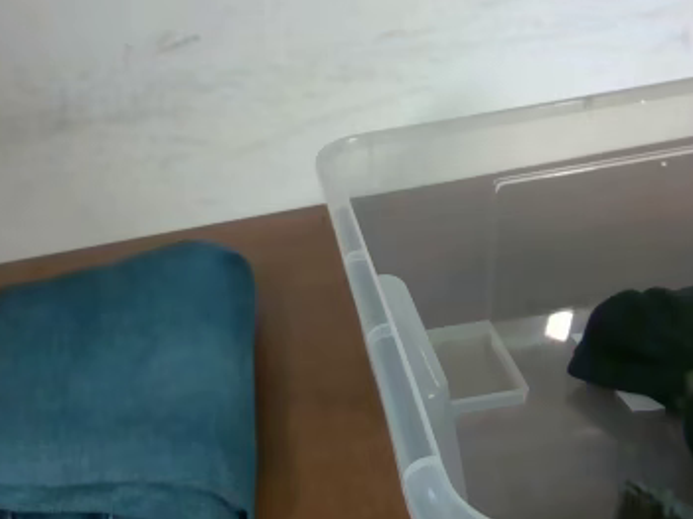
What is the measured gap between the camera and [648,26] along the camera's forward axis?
1.979 feet

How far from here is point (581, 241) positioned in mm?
396

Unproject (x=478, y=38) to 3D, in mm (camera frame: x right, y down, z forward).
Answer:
(116, -195, 586)

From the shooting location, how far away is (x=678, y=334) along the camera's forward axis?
0.321 m

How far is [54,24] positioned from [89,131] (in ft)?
0.302

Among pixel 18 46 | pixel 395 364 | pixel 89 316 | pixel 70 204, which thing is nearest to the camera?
pixel 395 364

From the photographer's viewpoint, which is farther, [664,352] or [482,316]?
[482,316]

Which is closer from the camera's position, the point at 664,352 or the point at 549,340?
the point at 664,352

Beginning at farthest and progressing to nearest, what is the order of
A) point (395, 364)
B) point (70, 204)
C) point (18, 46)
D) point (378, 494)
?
point (70, 204), point (18, 46), point (378, 494), point (395, 364)

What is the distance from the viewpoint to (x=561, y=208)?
1.263ft

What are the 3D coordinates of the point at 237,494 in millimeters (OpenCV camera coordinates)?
(-48, 104, 277)

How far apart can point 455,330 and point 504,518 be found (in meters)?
0.145

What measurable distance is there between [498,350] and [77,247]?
16.93 inches

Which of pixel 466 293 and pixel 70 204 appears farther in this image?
pixel 70 204

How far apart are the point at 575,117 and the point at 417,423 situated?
257mm

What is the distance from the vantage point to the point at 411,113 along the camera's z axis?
1.994ft

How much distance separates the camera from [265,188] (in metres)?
0.620

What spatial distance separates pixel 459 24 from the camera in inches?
22.77

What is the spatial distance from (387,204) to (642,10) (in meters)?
0.378

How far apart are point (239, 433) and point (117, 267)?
7.04 inches

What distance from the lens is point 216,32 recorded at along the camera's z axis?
553 mm

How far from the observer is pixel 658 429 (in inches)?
12.67

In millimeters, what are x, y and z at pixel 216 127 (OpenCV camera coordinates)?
(-120, -121, 587)
